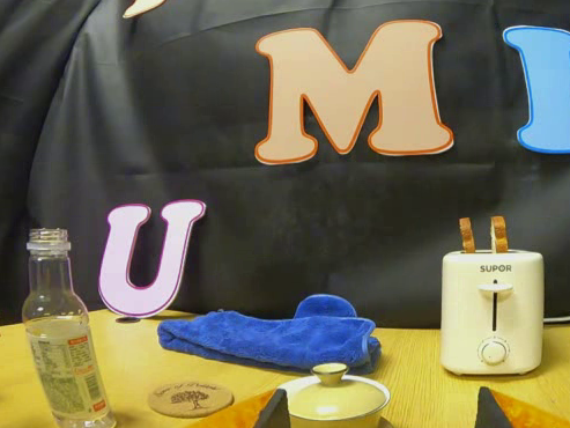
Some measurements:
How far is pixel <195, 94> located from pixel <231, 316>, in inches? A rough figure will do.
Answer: approx. 22 in
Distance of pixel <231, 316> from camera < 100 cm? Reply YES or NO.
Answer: YES
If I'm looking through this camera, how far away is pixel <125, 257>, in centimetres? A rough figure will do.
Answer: approx. 83 cm
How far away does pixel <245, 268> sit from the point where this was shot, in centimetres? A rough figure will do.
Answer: approx. 76 cm
